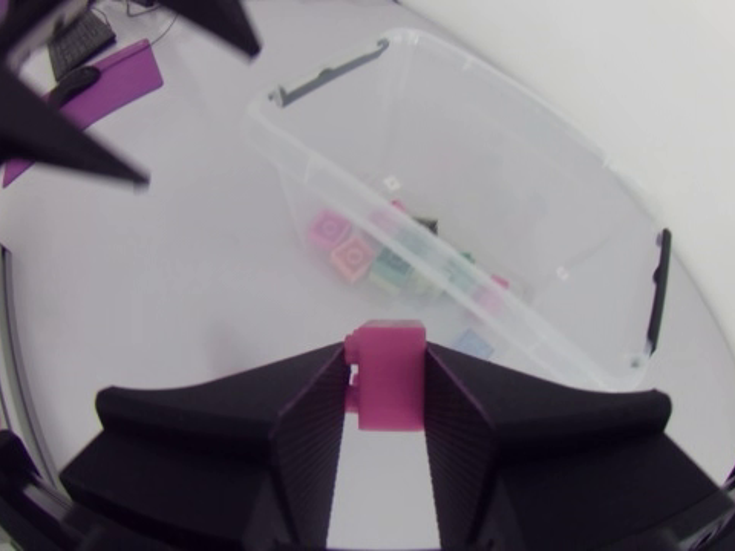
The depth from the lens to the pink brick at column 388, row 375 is 9.7 cm.
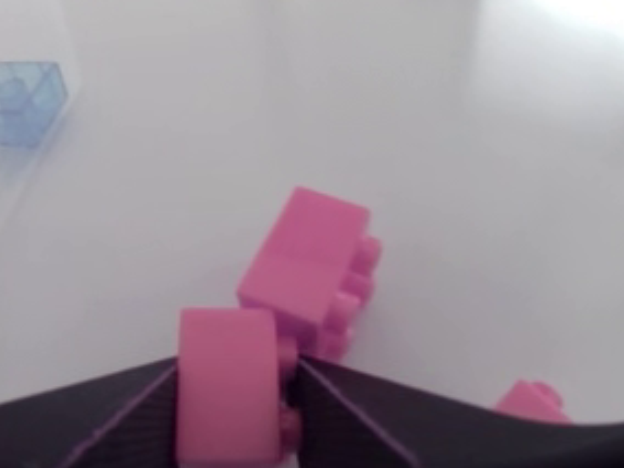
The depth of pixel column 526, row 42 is 20.9 cm.
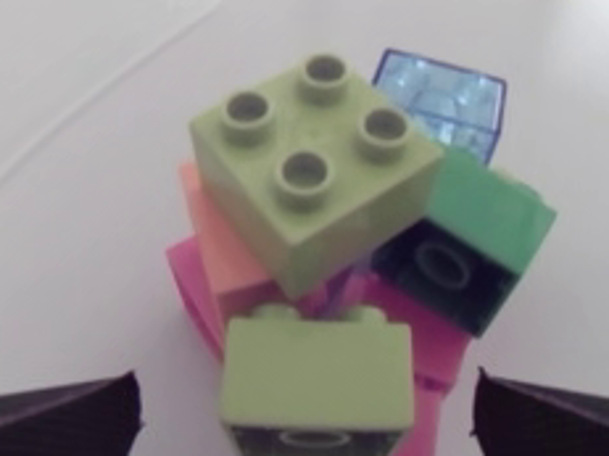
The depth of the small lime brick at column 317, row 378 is 9.3 cm.
